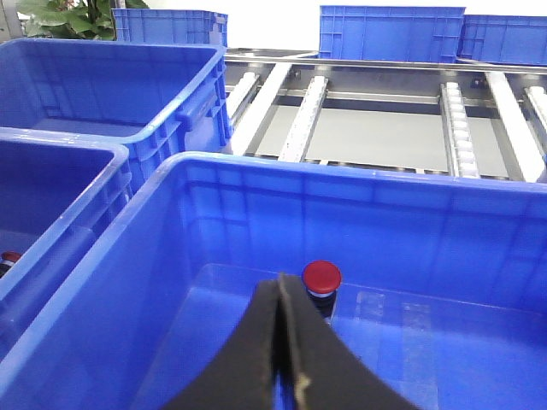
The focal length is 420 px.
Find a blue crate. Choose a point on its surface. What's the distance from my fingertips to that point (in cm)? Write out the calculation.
Where the fingertips would meet: at (281, 310), depth ≈ 11.7 cm
Blue crate: at (355, 32), depth ≈ 136.2 cm
Forward = object depth - fingertip depth = 136.2 - 11.7 = 124.5 cm
Right of the fingertips ≈ 27.1 cm
Down from the fingertips ≈ -55.7 cm
Distance = √(forward² + right² + down²) = √(124.5² + 27.1² + (-55.7)²) = 139.1 cm
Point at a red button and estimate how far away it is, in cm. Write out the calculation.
Pixel: (321, 277)
Edge pixels: (322, 260), (322, 293)
Size in the image = 293 - 260 = 33 px
Real size ≈ 3.5 cm
Depth = focal length × real size / size in the image = 420 × 3.5 / 33 = 44.5 cm
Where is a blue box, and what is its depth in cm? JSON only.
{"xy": [152, 26], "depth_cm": 156.9}
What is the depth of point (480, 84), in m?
0.980
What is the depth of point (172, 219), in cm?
43.9
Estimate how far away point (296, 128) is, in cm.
84.0
